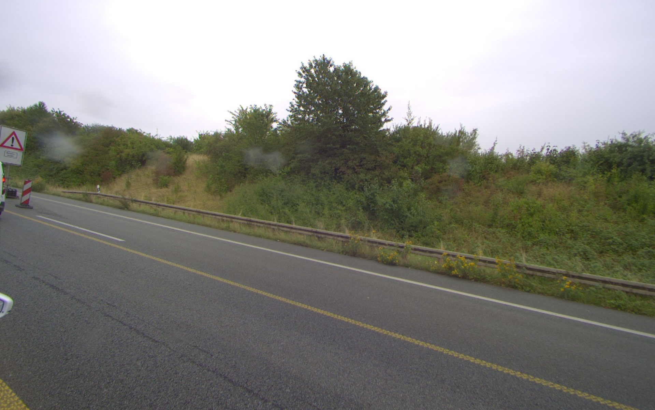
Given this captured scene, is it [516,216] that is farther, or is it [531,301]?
[516,216]

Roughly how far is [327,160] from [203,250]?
16955mm

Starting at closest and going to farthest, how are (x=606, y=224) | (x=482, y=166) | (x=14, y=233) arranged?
(x=14, y=233)
(x=606, y=224)
(x=482, y=166)

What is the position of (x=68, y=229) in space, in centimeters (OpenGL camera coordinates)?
(-782, -45, -1011)

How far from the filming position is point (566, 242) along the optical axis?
46.0ft

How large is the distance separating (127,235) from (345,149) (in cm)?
1447

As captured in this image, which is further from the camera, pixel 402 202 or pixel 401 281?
pixel 402 202

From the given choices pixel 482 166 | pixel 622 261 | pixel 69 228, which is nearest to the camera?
pixel 69 228

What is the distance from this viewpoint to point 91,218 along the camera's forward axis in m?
14.1

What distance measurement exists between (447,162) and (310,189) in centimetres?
835

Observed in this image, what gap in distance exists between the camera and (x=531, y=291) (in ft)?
32.6

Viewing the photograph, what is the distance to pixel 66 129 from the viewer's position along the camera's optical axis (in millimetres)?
46805

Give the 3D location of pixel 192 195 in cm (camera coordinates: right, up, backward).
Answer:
(-1103, 144, -2716)

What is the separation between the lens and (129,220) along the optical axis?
15.4 metres

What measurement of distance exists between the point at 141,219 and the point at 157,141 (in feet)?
86.6

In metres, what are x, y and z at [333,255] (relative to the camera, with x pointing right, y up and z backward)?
(0.17, -1.47, -12.38)

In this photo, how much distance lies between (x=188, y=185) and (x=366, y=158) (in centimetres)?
1596

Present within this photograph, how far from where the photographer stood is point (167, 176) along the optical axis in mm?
30519

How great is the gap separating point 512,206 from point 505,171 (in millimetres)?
5240

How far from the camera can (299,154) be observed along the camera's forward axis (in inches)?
1024

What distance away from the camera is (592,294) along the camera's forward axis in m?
9.45

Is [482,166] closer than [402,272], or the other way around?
[402,272]

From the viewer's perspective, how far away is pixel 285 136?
29429mm
